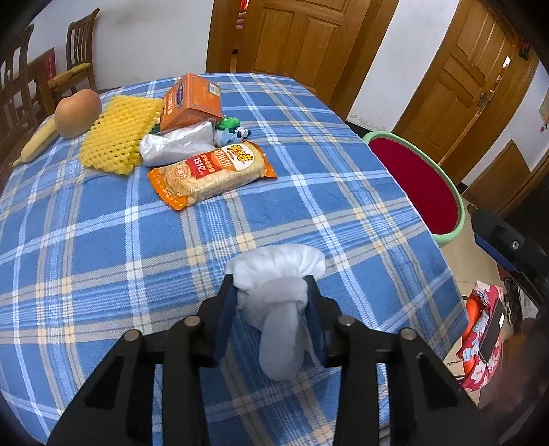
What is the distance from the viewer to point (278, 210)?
17.2 centimetres

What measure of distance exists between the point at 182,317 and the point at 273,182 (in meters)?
0.134

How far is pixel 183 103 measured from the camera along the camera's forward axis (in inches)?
5.75

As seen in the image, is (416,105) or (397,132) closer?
(416,105)

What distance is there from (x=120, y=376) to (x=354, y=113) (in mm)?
1516

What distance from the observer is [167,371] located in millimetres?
50

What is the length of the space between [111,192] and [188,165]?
0.258ft

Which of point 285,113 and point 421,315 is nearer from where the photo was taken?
point 421,315

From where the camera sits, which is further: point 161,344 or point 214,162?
point 214,162

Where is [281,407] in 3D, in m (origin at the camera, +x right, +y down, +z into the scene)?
(0.006, 0.111, 0.095)

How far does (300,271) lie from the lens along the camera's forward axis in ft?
0.398

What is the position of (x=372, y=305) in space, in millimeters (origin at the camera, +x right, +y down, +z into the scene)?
(79, 61, 144)

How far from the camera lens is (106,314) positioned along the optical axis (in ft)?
0.325

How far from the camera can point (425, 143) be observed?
143.5 centimetres

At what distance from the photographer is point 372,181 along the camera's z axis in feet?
0.745

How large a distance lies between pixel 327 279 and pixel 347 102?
53.32 inches

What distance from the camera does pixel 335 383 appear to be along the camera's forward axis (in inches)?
4.24

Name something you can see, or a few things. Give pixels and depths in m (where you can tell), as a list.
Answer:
- orange box (192, 103): 0.147 m
- cracker pack (213, 175): 0.154 m
- yellow foam net (120, 141)
- blue plaid tablecloth (103, 240): 0.124 m
- apple (77, 112)
- banana (38, 141)
